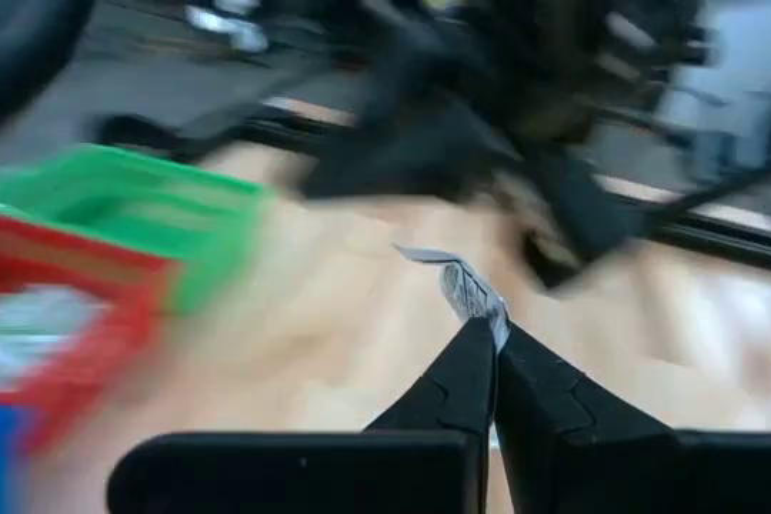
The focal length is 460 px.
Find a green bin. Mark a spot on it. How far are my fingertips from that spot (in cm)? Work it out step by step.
Where the fingertips would meet: at (491, 342), depth ≈ 11.0 cm
Green bin: at (113, 194), depth ≈ 37.7 cm
Forward = object depth − fingertip depth = 37.7 − 11.0 = 26.7 cm
Right of the fingertips ≈ -28.6 cm
Down from the fingertips ≈ -7.4 cm
Straight-line distance = √(forward² + right² + down²) = √(26.7² + (-28.6)² + (-7.4)²) = 39.8 cm
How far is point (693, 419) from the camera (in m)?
0.318
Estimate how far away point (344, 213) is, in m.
0.462
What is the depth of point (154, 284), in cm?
25.3
